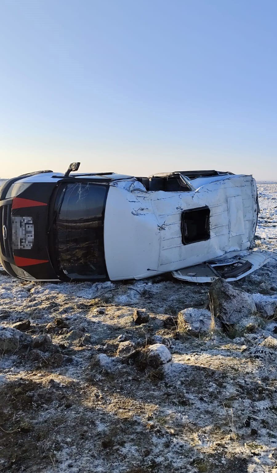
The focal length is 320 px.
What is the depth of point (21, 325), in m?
3.306
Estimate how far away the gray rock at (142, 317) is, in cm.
350.8
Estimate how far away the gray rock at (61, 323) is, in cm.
343.0
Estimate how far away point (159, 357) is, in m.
2.543
